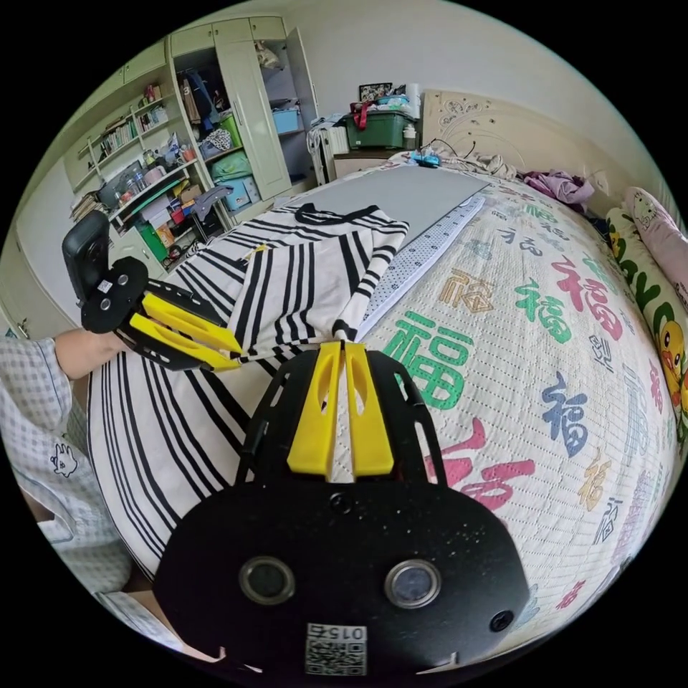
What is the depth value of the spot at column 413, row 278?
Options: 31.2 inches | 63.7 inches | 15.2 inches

15.2 inches

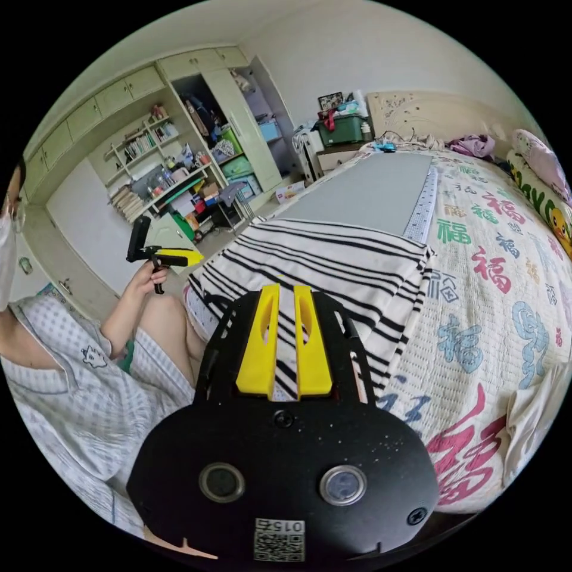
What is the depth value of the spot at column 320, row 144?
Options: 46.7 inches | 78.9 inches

78.9 inches

